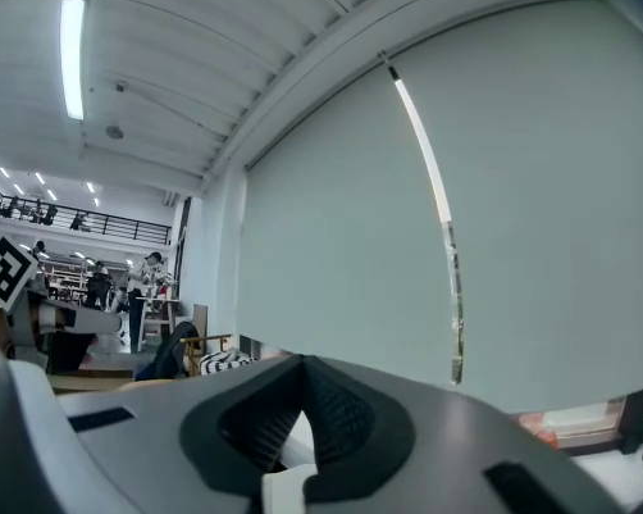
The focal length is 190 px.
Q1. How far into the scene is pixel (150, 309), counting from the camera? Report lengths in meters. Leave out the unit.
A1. 2.16

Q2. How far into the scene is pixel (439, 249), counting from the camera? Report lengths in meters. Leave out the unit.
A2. 0.68

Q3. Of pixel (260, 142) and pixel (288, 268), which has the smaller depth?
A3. pixel (288, 268)

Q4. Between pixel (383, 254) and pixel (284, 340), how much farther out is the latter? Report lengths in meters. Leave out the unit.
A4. 0.37

